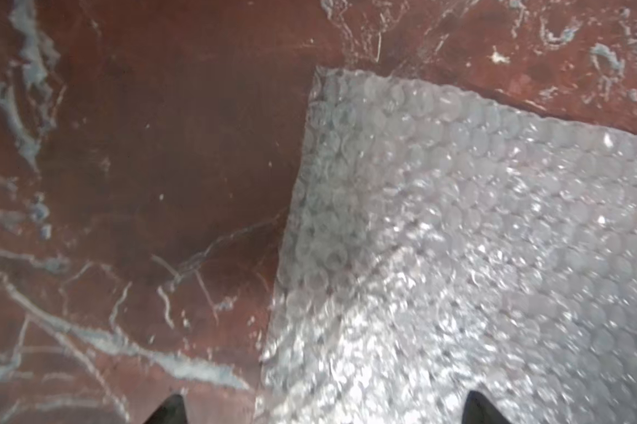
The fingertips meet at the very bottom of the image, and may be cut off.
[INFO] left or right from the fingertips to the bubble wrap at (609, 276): right
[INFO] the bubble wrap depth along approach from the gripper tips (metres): 0.06
